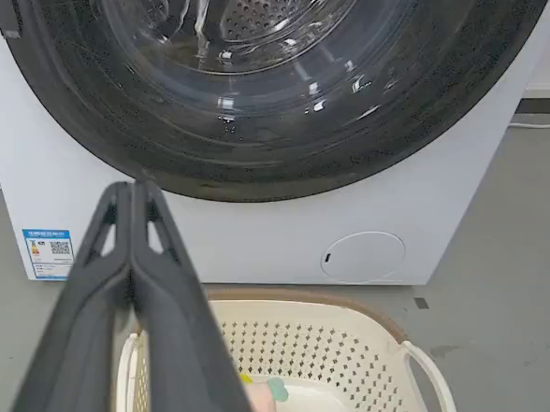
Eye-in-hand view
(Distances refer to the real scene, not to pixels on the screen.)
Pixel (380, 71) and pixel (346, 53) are 0.046 m apart.
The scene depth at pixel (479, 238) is 0.918 m.
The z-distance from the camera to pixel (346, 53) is 0.521 m.
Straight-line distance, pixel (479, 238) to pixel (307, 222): 0.409 m.
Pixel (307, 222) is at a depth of 0.646 m.
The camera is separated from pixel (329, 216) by 0.645 m.
